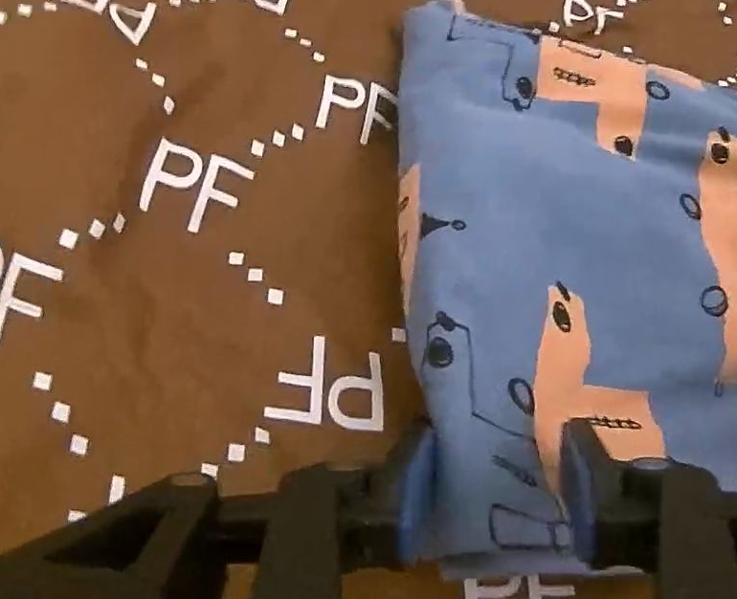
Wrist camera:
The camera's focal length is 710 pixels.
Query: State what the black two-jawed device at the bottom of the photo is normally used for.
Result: It is normally used for gripping and picking up objects.
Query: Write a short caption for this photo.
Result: A gripper reaches toward a blue cloth with a peach and black pattern, lying on a brown printed fabric.
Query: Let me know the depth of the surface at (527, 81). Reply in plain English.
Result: The range from the camera to the surface at (527, 81) is 24.3 cm.
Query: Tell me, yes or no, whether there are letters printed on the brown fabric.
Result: Yes, the brown fabric has white letters printed on it.
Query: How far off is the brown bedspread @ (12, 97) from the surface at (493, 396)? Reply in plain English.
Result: A straight line from the surface at (493, 396) to the brown bedspread @ (12, 97) would be 15.7 cm long.
